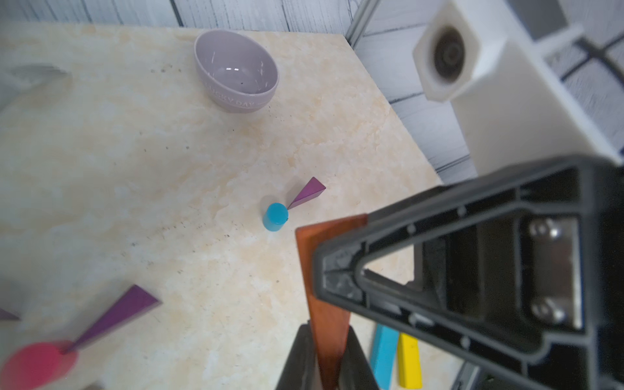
[request] Say the depth of the surface at <448, 34>. Answer in inches. Write numbers in words.
[reply] three inches
[request] What is the distance between the camera and the blue cylinder near <275, 216>? Answer in inches. Write numbers in words.
[reply] eleven inches
[request] the depth at the purple wedge near <308, 192>? Answer in inches. Write numbers in words.
[reply] thirteen inches
[request] Estimate how far from the lens the surface at <144, 241> is. Answer in inches. Write numbers in words.
[reply] nine inches
[request] Determine whether the surface at <246, 362> or the surface at <353, 108> is closer to the camera.
[reply] the surface at <246, 362>
[request] Determine the distance from the purple wedge near <308, 192> to the surface at <246, 362>. Answer in inches. Write numbers in words.
[reply] eight inches
[request] What's the depth of the surface at <80, 172> in this frame? Answer in inches. Write numbers in words.
[reply] nine inches
